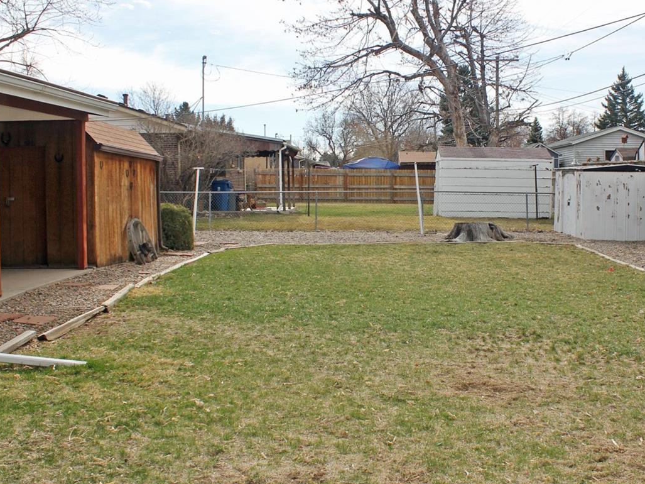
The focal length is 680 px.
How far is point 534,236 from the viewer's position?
53.4 feet

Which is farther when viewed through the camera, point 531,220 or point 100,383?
point 531,220

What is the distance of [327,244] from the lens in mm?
14582

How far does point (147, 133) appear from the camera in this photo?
63.9ft

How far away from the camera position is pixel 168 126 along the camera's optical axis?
18.0 meters

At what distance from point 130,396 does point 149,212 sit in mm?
8285

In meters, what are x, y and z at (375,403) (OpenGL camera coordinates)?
(0.35, -1.05, -4.45)

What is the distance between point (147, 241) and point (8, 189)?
7.45ft

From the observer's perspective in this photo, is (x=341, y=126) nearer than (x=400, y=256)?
No

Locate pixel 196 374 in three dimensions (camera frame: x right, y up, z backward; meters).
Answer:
(-0.91, -0.96, -5.10)

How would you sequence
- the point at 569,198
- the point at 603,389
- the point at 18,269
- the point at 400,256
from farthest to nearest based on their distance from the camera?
the point at 569,198 → the point at 400,256 → the point at 18,269 → the point at 603,389

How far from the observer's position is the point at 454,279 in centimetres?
961

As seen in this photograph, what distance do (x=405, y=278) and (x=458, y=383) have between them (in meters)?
4.85

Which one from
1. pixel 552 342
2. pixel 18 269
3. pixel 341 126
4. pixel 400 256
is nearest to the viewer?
pixel 552 342

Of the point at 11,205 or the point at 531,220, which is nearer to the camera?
the point at 11,205

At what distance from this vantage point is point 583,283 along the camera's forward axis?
9052mm

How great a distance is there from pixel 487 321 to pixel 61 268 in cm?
656

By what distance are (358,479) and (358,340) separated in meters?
2.73

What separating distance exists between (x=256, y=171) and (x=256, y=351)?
23.1 m

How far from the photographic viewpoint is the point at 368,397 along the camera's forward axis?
15.0 feet

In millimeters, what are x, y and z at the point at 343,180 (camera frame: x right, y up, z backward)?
(1028, 2934, -32170)

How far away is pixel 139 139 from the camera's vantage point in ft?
42.1

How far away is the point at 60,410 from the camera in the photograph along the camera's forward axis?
4315 mm
